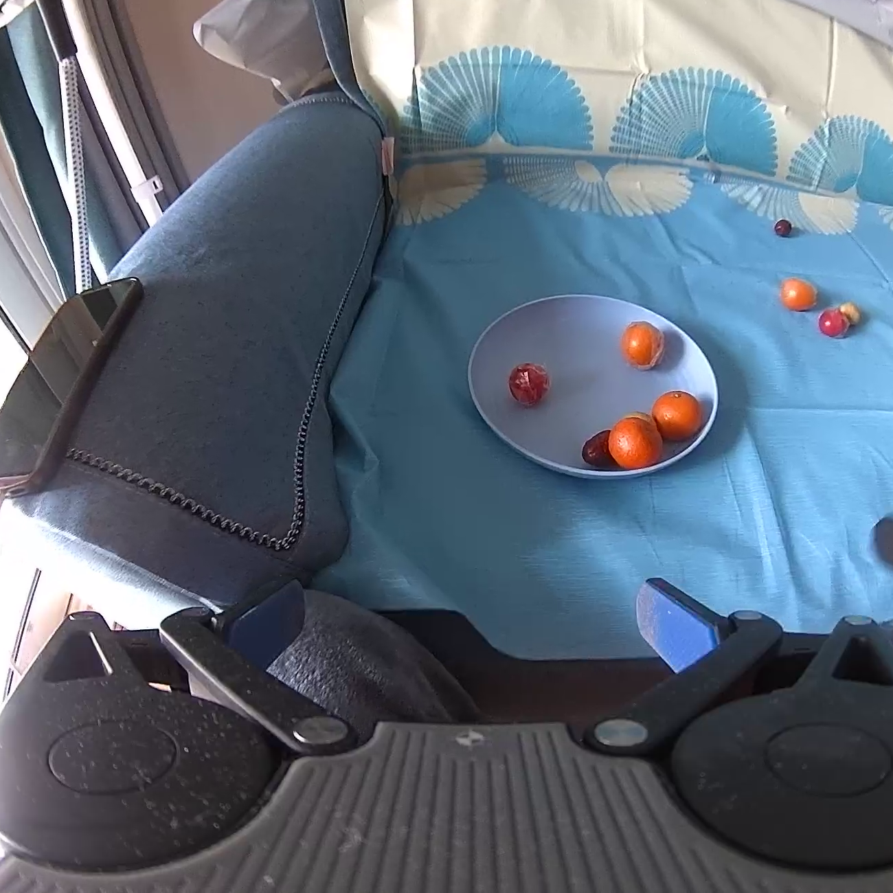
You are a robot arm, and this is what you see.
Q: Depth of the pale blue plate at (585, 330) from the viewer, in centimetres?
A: I'd say 43.6 cm.
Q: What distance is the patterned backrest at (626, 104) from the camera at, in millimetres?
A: It's about 562 mm away.
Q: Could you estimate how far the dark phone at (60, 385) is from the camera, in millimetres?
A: Approximately 216 mm.
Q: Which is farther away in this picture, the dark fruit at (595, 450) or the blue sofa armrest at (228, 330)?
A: It's the dark fruit.
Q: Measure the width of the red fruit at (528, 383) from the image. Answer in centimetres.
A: About 3.2 cm across.
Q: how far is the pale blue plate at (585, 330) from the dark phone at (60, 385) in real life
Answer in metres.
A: roughly 0.405 m
